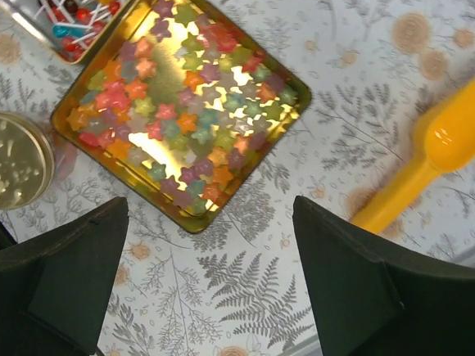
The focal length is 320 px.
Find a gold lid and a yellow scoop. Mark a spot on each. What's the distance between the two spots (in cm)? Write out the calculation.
Gold lid: at (1, 157), depth: about 26.3 cm
Yellow scoop: at (445, 131), depth: about 32.1 cm
Offset across the image: about 41.0 cm
Depth offset = 32.1 - 26.3 = 5.8 cm
Distance = sqrt(offset across the image^2 + depth offset^2) = sqrt(41.0^2 + 5.8^2) = 41.4 cm
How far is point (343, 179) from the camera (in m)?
0.346
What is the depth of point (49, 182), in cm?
27.8
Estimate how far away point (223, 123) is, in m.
0.325
